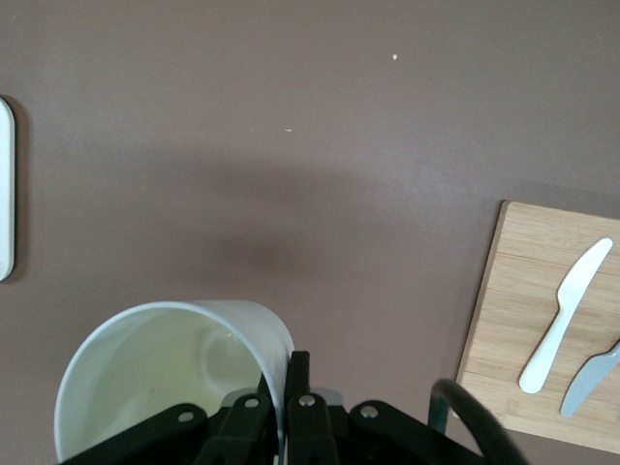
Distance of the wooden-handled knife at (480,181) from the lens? Not in view
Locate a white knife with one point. (568,315)
